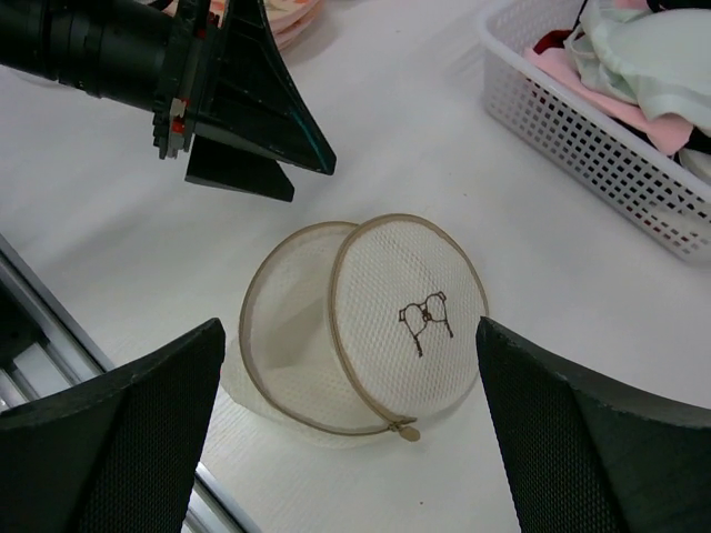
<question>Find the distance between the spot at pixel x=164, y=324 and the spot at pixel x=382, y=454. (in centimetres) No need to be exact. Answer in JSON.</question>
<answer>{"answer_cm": 21}</answer>
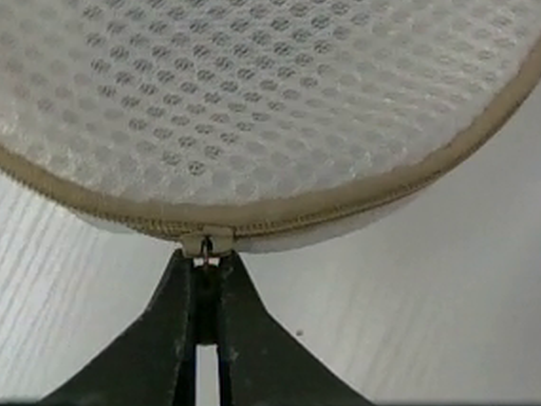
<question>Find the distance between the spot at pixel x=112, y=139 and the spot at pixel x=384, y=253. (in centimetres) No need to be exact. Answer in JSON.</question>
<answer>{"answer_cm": 16}</answer>
